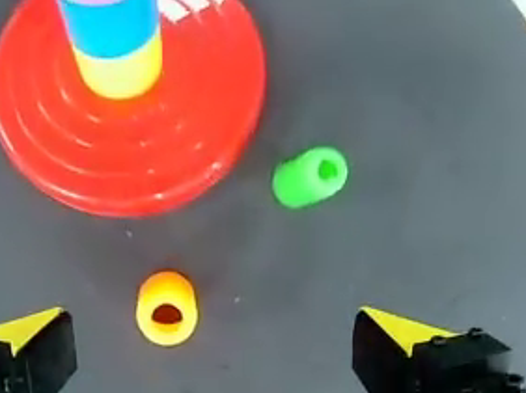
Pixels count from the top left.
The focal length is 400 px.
To reach the green cylinder @ (310, 177), the orange cylinder @ (168, 304) would have to move horizontally in the image, toward the right.
Along the image's vertical axis, the green cylinder @ (310, 177) is displaced from the orange cylinder @ (168, 304) in this direction: up.
